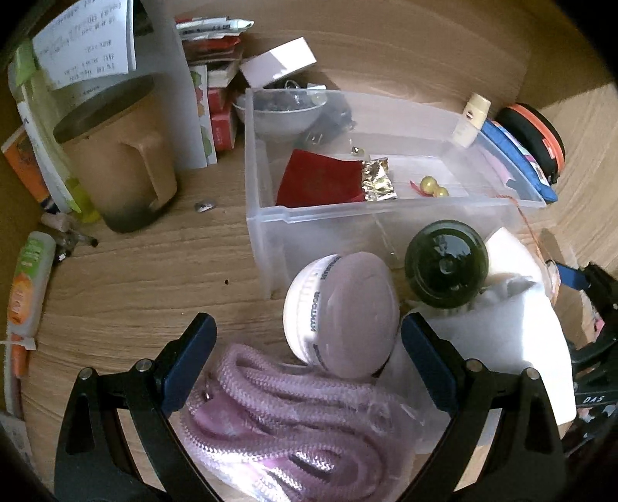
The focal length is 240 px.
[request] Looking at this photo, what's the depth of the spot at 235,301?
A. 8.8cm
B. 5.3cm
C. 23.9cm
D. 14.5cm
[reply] D
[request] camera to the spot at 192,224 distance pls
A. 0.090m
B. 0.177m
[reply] B
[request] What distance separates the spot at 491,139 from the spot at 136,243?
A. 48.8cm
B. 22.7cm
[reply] A
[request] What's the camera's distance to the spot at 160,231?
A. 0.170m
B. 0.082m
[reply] A
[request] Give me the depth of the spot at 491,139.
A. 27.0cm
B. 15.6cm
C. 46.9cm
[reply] A
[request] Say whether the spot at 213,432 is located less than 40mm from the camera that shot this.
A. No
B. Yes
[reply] A
